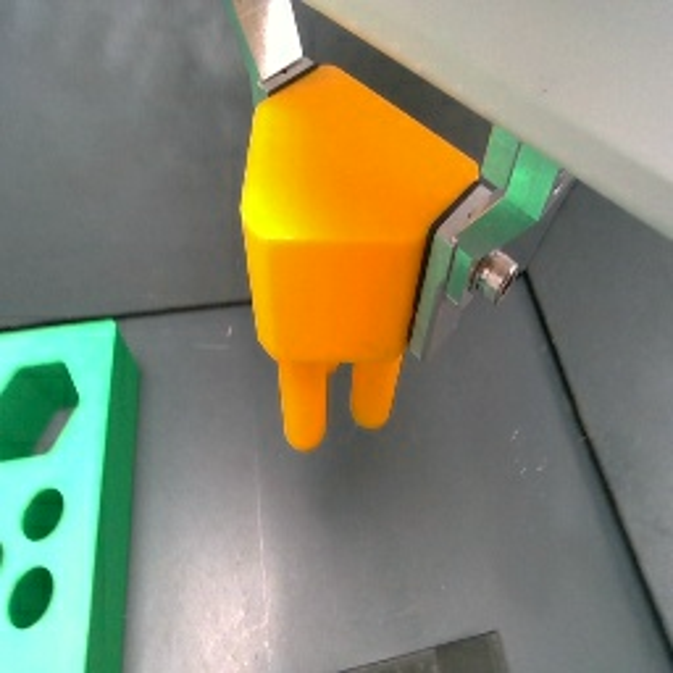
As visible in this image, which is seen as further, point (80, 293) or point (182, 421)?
point (80, 293)

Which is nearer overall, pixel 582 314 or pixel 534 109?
pixel 534 109

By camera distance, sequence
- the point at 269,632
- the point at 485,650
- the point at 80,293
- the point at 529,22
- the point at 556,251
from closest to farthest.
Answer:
the point at 529,22
the point at 485,650
the point at 269,632
the point at 80,293
the point at 556,251

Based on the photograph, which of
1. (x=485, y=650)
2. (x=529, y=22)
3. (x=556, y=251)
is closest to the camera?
(x=529, y=22)

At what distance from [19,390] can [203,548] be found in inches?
5.57

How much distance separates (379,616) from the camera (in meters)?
0.258

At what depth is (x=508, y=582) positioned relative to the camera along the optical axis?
27.0 cm

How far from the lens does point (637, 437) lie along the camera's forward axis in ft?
0.934

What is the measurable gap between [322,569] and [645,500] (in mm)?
221

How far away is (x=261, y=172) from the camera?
0.386ft

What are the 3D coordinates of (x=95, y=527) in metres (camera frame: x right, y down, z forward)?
(-0.128, 0.077, 0.224)

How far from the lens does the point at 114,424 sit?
0.259 meters

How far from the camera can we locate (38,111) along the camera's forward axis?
0.290 metres

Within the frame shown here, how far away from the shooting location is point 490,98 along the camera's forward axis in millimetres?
69

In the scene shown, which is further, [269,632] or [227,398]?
[227,398]

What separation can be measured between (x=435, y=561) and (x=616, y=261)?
0.732ft

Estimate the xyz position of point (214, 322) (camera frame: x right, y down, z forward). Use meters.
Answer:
(-0.094, -0.011, 0.338)

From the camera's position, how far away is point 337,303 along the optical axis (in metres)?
0.121

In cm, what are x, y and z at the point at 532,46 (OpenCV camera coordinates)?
(3.1, -3.4, 6.2)

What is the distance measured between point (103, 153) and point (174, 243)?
0.068 m

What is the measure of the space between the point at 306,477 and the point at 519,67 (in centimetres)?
25.5

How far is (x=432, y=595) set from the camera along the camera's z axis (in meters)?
0.265

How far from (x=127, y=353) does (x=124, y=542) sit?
3.80 inches
